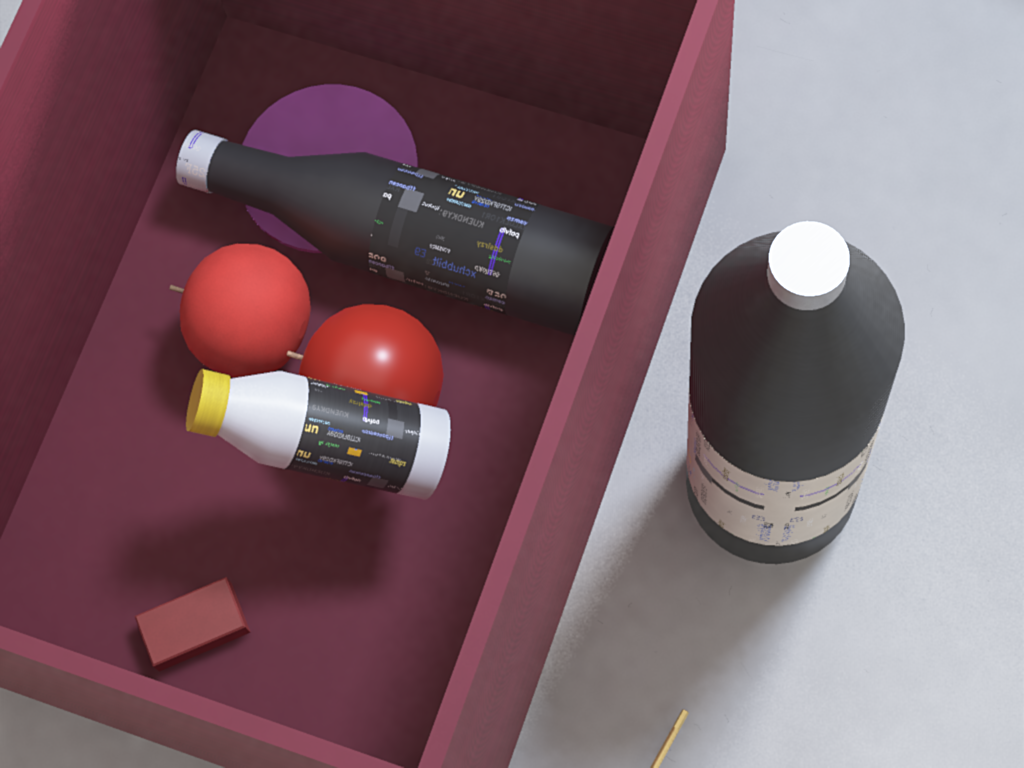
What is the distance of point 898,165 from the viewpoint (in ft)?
3.777

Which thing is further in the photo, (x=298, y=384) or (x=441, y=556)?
(x=441, y=556)

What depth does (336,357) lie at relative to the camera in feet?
3.464

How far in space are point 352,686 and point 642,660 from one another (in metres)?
0.147

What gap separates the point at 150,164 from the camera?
3.807ft

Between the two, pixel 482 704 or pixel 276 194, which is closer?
pixel 482 704

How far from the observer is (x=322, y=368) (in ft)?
3.473

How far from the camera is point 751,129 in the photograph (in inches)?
45.82

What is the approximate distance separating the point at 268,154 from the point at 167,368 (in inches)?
4.98

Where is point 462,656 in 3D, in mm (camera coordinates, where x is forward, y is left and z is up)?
(860, 20, -110)

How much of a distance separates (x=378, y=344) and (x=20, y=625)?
241 mm

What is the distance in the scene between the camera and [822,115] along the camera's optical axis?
1.164m

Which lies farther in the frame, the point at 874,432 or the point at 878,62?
the point at 878,62

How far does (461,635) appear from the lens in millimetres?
1084

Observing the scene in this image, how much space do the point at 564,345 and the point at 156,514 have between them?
0.760ft

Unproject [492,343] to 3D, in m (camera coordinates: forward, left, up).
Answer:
(1.132, 0.010, 0.021)

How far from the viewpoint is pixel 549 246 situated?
42.46 inches

